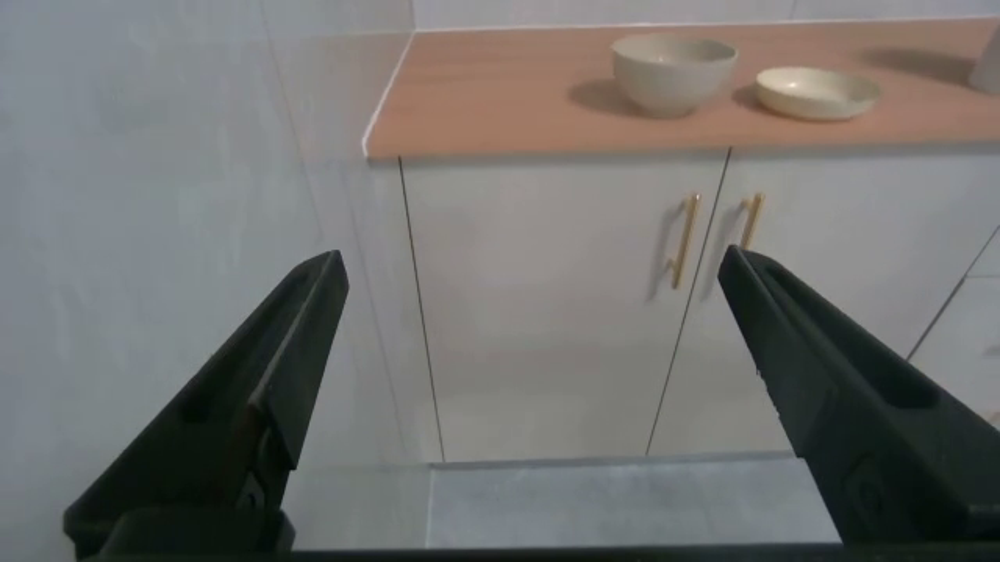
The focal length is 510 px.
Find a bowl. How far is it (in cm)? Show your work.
Location: (674, 72)
Endpoints: (613, 69), (727, 81)
Size in the image = √((727 − 613)² + (81 − 69)²) = 115 px
Actual size ≈ 12.5 cm
Distance from the camera = focal length × actual size ÷ size in the image = 510 × 12.5 ÷ 115 = 55.4 cm
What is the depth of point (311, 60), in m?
0.40
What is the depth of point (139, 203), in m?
0.20
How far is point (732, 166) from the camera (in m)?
0.61
